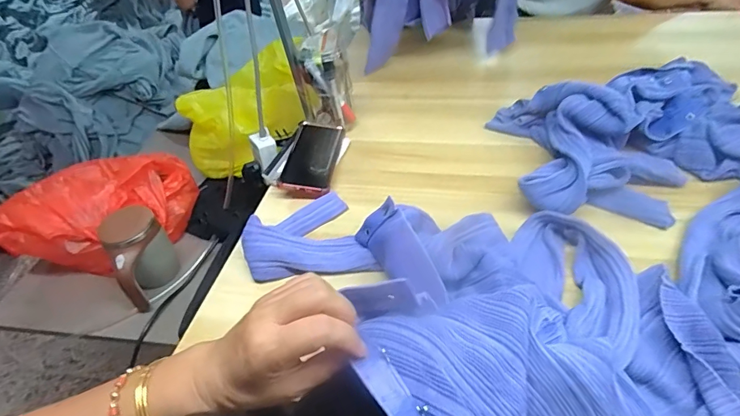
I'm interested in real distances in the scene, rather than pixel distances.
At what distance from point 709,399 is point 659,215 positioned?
0.235 m

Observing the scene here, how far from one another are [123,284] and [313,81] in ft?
1.504

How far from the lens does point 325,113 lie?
0.774 m

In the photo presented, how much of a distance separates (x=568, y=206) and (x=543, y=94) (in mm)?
219

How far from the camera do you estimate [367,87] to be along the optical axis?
0.896 m

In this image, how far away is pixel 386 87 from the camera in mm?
888

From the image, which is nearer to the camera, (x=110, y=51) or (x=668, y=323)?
(x=668, y=323)

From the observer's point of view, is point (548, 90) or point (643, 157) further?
point (548, 90)

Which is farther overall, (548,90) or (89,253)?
(89,253)

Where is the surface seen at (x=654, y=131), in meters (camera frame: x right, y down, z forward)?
(0.420, -0.113, 0.629)

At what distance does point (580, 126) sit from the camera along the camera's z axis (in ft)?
2.008

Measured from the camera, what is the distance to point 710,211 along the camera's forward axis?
522 mm

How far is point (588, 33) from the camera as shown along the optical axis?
100.2 cm

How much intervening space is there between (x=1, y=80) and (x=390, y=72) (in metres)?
2.239

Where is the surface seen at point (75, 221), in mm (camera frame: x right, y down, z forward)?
(-545, 26, 787)

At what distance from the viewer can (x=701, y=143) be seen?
59.2cm

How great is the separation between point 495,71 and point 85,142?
67.51 inches

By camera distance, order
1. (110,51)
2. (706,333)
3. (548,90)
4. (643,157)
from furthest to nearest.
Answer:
(110,51) > (548,90) > (643,157) > (706,333)

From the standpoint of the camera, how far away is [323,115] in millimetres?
777

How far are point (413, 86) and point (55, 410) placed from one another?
754mm

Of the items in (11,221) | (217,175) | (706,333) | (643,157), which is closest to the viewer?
(706,333)

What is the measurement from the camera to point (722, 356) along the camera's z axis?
382 millimetres

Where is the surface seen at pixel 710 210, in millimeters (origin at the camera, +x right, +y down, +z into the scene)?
(419, 3, 524)
